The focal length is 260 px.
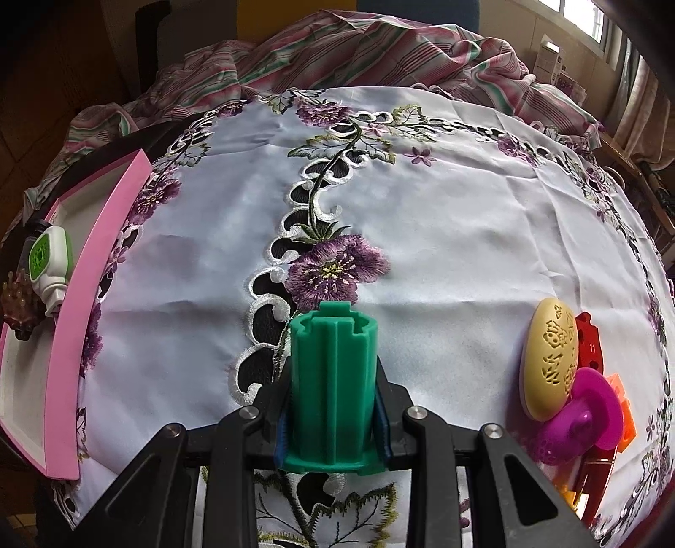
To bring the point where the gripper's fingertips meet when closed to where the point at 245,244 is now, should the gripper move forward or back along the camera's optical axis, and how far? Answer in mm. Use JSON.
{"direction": "forward", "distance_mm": 29}

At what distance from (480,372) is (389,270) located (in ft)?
0.26

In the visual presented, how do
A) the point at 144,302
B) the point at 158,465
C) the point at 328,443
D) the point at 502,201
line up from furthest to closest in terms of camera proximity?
1. the point at 502,201
2. the point at 144,302
3. the point at 328,443
4. the point at 158,465

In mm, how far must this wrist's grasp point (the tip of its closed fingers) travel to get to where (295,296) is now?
42

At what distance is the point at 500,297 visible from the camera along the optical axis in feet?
0.45

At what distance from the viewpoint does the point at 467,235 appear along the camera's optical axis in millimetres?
159

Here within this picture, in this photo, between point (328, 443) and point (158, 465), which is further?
point (328, 443)

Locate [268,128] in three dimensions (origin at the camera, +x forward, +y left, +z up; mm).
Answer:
(229, 68, 177)

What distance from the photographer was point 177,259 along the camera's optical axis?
0.15 m

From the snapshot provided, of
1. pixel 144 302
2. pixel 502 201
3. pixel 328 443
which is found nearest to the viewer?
pixel 328 443

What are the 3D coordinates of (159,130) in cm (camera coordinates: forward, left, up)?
(29.1, 28.3, 27.0)

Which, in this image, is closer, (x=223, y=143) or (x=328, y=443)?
(x=328, y=443)

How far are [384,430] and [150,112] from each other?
78.2cm

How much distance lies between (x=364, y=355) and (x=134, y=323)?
0.15 m

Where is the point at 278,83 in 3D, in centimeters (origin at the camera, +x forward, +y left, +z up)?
(39.8, 11.0, 44.0)

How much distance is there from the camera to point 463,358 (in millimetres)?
122

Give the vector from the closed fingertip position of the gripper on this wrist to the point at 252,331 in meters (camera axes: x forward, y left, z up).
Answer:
(0.002, 0.043, 0.017)

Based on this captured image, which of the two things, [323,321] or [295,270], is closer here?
[323,321]

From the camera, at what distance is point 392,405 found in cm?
8.1

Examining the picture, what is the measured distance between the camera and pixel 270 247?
15.6 cm

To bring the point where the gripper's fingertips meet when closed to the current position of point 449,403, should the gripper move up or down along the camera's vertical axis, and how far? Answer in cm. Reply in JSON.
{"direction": "down", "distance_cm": 1.8}

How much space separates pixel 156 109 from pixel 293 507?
76.1 centimetres

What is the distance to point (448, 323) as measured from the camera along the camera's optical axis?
132 millimetres

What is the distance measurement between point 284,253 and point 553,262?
0.673 feet

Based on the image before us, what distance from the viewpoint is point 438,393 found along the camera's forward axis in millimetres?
114

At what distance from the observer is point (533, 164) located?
210mm

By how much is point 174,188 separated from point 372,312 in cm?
20.4
